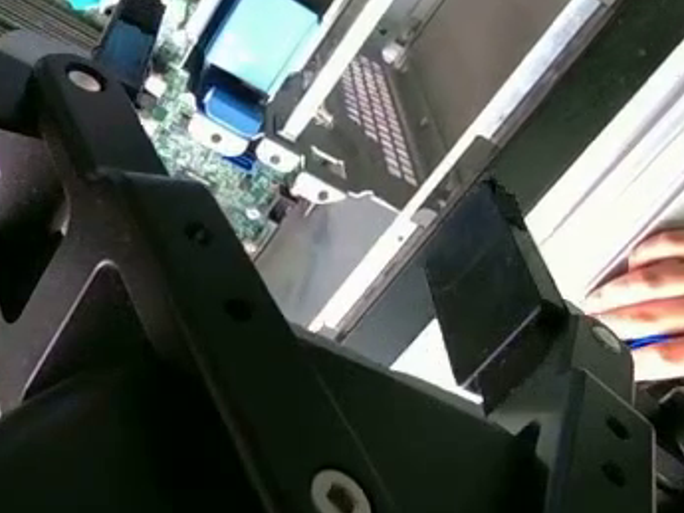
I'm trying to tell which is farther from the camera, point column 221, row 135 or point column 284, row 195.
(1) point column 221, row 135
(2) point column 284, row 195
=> 2
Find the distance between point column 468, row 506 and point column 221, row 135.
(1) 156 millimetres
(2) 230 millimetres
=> 1
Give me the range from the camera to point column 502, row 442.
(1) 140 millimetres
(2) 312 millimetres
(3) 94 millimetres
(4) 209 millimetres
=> 3
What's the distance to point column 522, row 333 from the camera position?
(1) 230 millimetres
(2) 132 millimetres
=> 2
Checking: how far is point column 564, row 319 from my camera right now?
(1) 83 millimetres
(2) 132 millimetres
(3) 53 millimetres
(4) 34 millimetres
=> 2
